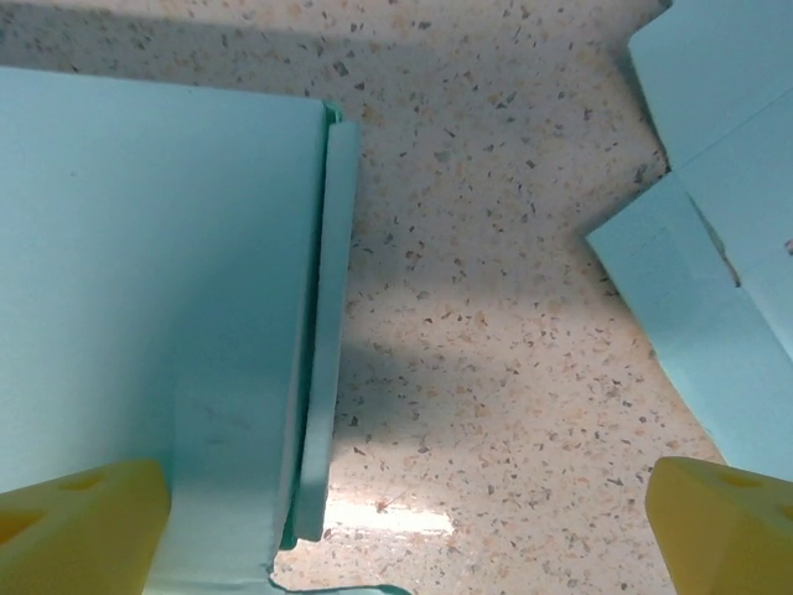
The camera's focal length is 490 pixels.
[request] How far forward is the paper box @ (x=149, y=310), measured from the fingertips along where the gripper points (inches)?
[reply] 0.8 inches.
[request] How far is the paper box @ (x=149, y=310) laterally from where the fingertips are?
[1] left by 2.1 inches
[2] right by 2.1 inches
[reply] [1]
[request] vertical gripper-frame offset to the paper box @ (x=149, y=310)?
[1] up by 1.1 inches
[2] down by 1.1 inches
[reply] [1]
